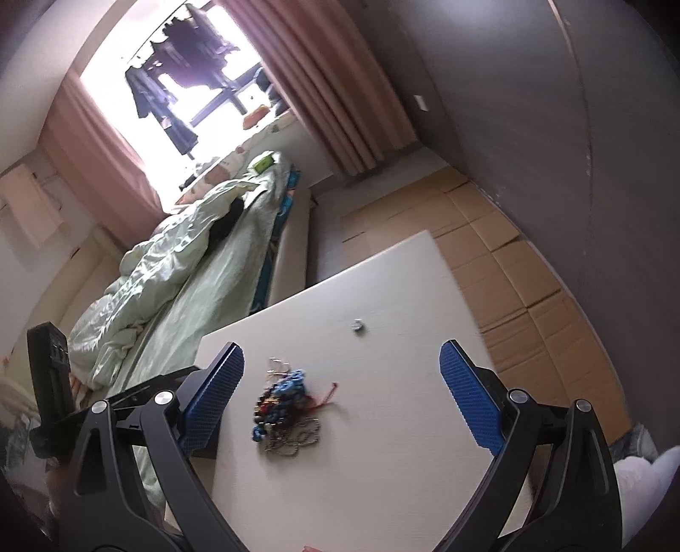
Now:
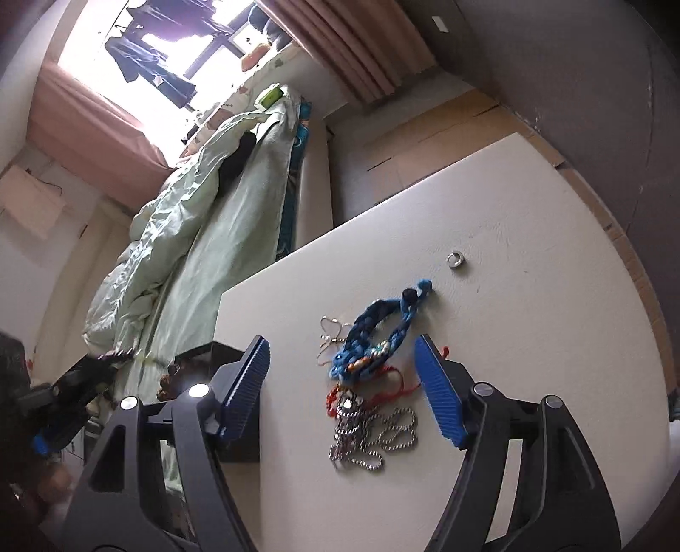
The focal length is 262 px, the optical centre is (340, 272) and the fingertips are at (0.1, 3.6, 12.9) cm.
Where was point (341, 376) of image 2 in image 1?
[272, 396]
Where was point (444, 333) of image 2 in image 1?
[338, 374]
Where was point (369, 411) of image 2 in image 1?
[291, 418]
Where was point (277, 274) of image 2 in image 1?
[245, 327]
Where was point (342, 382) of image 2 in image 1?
[272, 400]
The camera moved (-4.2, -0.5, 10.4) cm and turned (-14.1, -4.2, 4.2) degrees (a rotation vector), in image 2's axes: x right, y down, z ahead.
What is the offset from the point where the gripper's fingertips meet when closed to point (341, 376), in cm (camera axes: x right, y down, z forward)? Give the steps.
Match in image 1: (272, 396)
Lens distortion: too large to triangulate
Depth ≈ 16.9 cm
Right of the camera ≈ 0.0 cm
Down from the camera ≈ 7.1 cm
Offset = (right, down, depth) - fingertips = (0.0, 7.1, 16.9) - (0.1, 3.6, 12.9) = (-0.1, 3.5, 4.0) cm
Between the fingers? no
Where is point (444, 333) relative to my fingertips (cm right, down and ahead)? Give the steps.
Match in image 1: (338, 374)
Lens distortion: small
Without the rotation = (338, 374) rotated by (14.1, 4.2, -4.2) degrees = (362, 304)
Shift in x = 362 - 444 = -82 px
Pixels from centre = 362 - 340 = 22 px
Depth = (focal length × move right - pixels from centre × move ahead) / shift = (262 × (-4.2) - 22 × 10.4) / (-82) = (-1100.4 - 228.8) / (-82) = -1329.2 / (-82) = 16.2 cm
Right of the camera ≈ 6.9 cm
Down from the camera ≈ 4.1 cm
Offset = (right, down, depth) - fingertips = (6.9, 4.1, 16.2) - (0.1, 3.6, 12.9) = (6.8, 0.5, 3.3) cm
Between the fingers? no
